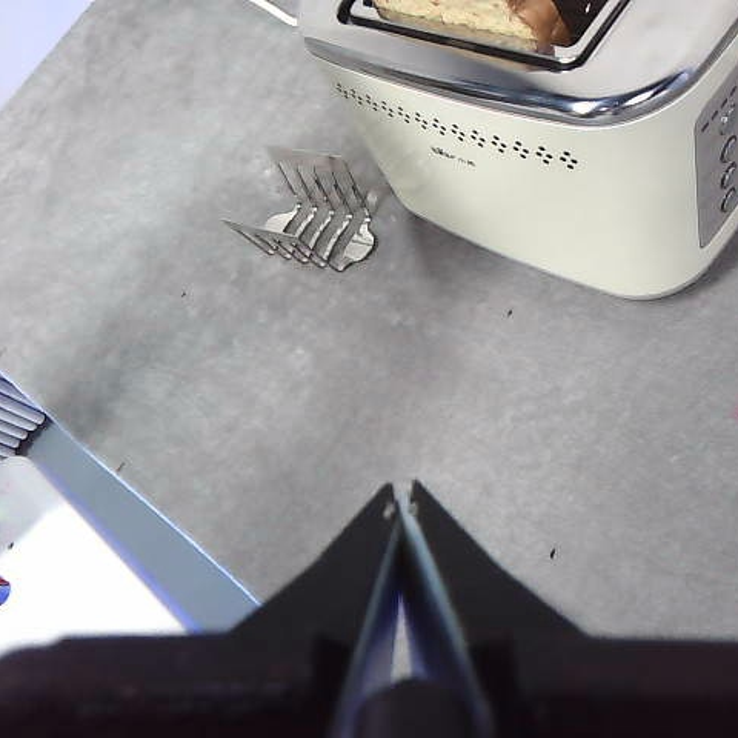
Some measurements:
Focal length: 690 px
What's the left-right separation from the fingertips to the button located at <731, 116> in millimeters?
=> 155 mm to the right.
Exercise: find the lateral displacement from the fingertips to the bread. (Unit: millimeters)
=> 59 mm to the right.
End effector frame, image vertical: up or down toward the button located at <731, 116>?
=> Up.
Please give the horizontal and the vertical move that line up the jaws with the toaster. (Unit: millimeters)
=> 92 mm to the right; 45 mm up.
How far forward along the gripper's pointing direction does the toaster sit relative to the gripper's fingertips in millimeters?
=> 230 mm.
